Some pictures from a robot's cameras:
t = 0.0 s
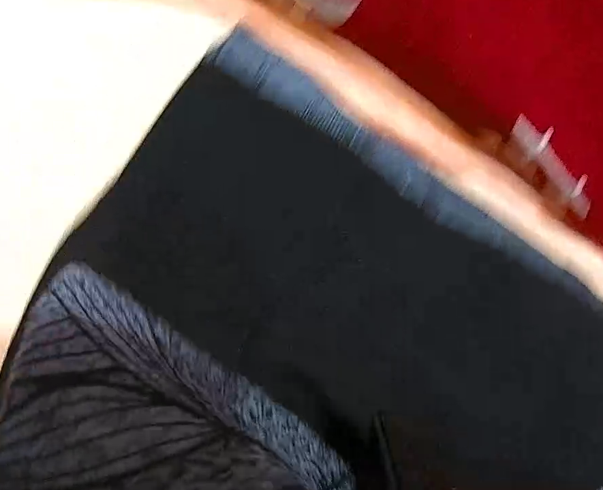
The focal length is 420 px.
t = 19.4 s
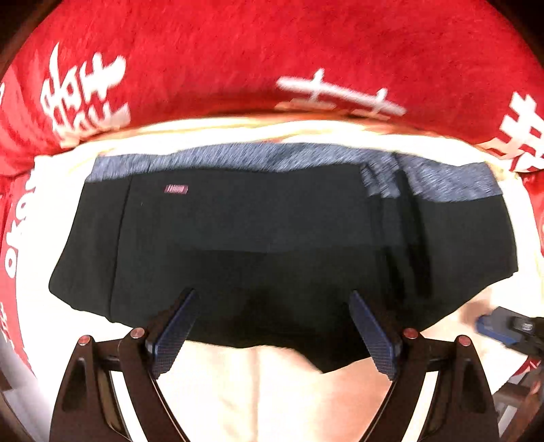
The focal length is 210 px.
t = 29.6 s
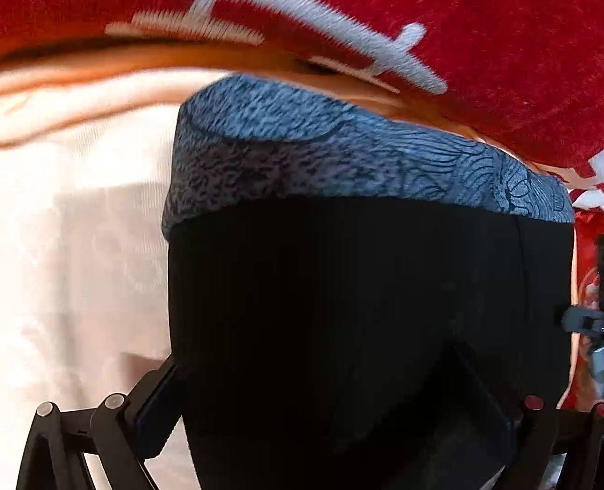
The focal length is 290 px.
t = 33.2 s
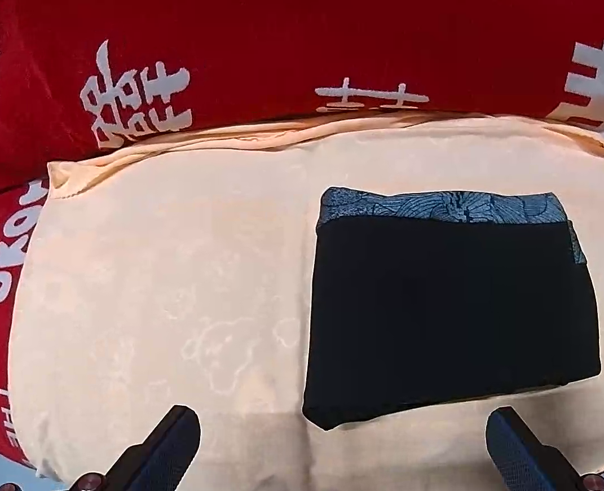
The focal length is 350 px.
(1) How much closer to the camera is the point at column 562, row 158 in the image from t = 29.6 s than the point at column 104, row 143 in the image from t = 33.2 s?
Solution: 29.9 cm
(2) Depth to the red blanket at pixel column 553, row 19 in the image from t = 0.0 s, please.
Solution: approximately 23.9 cm
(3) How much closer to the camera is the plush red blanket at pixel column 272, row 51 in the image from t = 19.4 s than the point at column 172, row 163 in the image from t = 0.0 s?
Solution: 9.1 cm
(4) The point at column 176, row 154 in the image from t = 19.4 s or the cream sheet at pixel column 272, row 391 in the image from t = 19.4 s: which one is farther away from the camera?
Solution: the point at column 176, row 154 in the image from t = 19.4 s
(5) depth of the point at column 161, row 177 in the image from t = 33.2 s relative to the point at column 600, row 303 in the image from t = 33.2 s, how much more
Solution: approximately 17.2 cm
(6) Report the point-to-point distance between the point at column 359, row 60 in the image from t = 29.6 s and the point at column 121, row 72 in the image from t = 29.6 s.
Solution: approximately 10.9 cm
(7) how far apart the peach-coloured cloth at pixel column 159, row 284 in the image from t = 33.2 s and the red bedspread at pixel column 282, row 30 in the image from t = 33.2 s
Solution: approximately 33.5 cm
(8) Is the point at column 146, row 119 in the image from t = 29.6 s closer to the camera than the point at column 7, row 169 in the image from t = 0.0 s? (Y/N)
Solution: Y
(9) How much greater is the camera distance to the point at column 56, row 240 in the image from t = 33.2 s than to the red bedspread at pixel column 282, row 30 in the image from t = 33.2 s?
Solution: approximately 9.8 cm
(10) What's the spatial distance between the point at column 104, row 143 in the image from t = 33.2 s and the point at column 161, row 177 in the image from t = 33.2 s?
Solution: approximately 13.1 cm
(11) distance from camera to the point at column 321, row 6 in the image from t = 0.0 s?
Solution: approximately 30.9 cm
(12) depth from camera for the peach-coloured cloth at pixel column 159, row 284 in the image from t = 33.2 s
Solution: approximately 39.6 cm
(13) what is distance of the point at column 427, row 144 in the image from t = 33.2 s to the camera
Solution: approximately 44.7 cm
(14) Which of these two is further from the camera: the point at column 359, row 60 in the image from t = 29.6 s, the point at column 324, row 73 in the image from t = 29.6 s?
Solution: the point at column 324, row 73 in the image from t = 29.6 s
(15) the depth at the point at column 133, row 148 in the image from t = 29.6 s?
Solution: approximately 11.9 cm
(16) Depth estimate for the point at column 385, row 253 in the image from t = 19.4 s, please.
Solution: approximately 18.1 cm
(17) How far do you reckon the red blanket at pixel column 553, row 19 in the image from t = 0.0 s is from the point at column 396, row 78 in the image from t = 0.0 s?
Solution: approximately 14.8 cm
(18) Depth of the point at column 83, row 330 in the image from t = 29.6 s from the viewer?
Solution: approximately 10.6 cm
